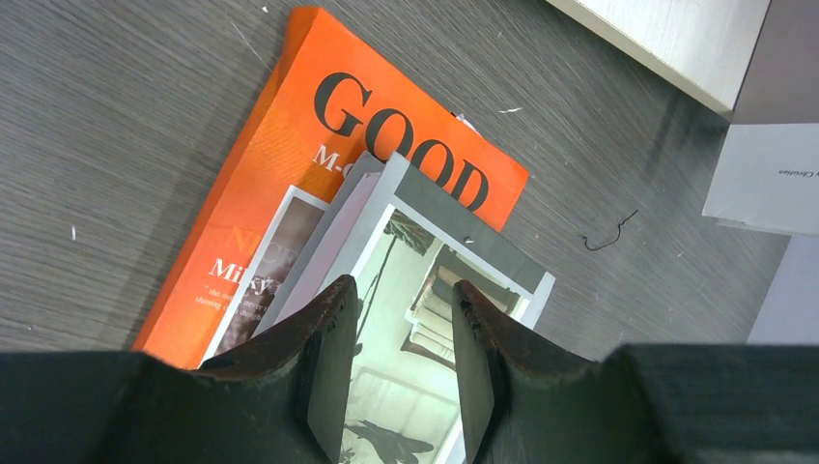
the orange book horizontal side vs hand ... Left.
